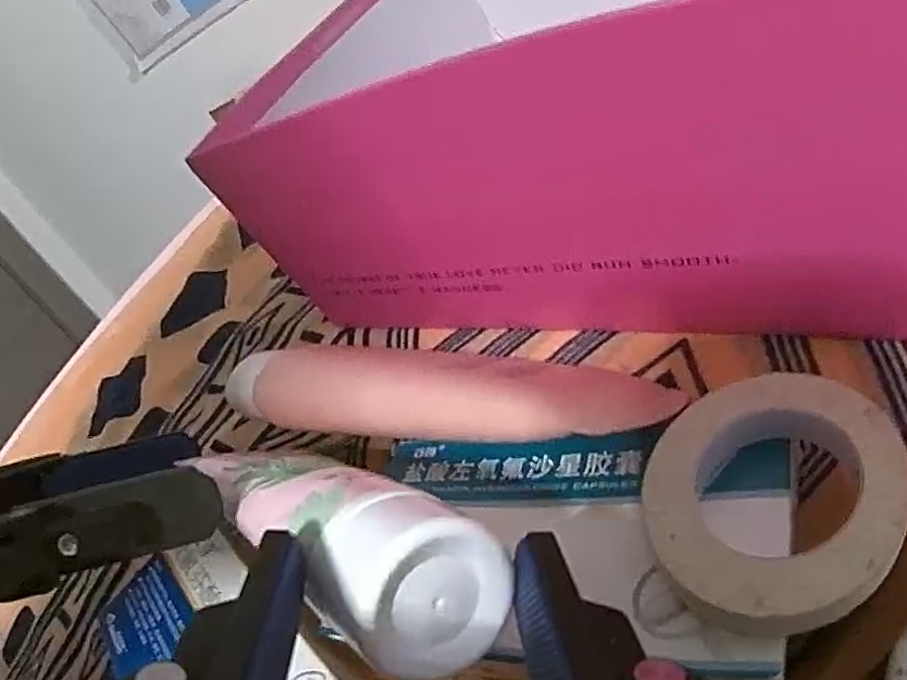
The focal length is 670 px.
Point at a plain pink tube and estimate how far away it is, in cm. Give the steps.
Pixel: (455, 397)
Edge pixels: (455, 443), (459, 353)
Apparent size = √((459 − 455)² + (443 − 353)²) = 90 px
Actual size ≈ 2.6 cm
Distance = focal length × actual size ÷ apparent size = 670 × 2.6 ÷ 90 = 19.4 cm
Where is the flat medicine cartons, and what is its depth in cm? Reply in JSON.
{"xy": [520, 468], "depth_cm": 17.2}
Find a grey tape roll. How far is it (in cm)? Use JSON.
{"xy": [781, 517], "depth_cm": 12.4}
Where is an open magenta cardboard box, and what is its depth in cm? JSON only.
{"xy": [705, 169], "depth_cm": 14.2}
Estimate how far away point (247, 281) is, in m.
0.406
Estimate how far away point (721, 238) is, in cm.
15.7
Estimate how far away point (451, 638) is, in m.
0.113
